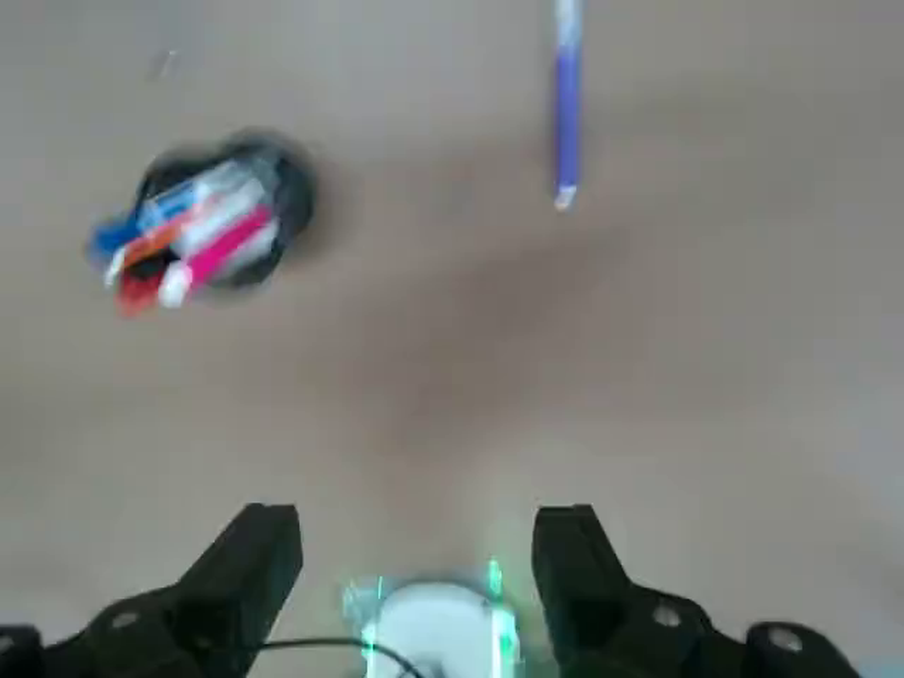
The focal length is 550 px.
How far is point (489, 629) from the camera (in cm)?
60.8
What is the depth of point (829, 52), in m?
0.365
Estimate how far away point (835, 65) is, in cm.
36.9
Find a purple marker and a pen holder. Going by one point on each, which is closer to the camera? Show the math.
Purple marker: pixel (567, 99), depth ≈ 37.9 cm
Pen holder: pixel (212, 226), depth ≈ 34.1 cm
Depths: 34.1 < 37.9
Closer to the camera: pen holder
